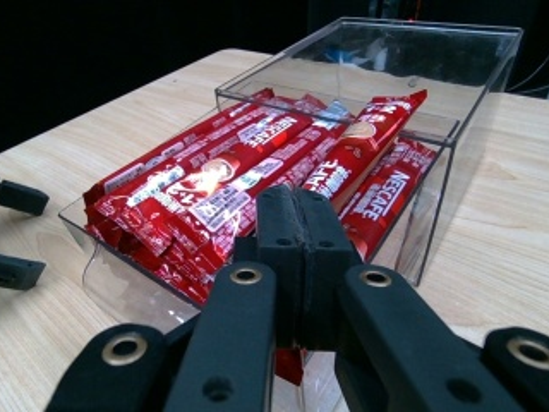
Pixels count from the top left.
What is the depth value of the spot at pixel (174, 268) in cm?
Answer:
The spot at pixel (174, 268) sits about 15.6 centimeters away.
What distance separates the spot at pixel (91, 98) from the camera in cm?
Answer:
It's 103.2 centimeters away.
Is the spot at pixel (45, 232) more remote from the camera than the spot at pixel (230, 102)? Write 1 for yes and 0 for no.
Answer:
1
